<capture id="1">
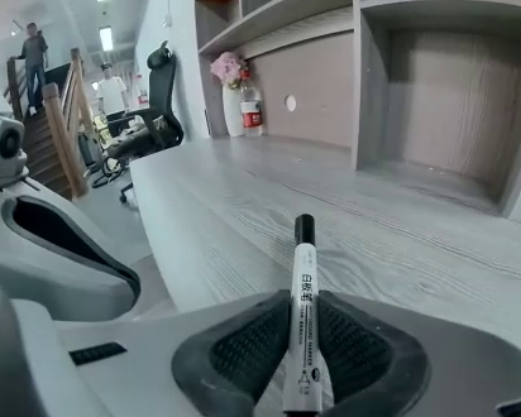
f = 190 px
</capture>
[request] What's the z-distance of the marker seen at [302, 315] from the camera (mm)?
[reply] 102 mm
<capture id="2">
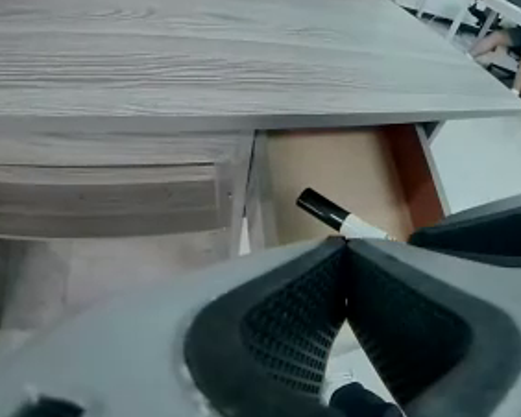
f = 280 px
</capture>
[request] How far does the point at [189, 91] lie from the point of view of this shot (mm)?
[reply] 152 mm
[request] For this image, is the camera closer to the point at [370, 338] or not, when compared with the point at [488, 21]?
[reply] Yes
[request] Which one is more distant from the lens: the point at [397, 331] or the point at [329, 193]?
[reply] The point at [329, 193]
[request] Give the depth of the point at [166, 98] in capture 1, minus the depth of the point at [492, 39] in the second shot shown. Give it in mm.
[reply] -307 mm
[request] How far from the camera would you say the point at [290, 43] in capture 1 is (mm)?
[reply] 409 mm
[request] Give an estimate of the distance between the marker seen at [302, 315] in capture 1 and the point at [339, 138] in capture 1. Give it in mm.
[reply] 455 mm
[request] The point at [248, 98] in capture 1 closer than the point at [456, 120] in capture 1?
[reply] No
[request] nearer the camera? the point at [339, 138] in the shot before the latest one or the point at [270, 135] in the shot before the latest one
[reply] The point at [339, 138] in the shot before the latest one
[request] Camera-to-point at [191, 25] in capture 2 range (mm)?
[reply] 196 mm
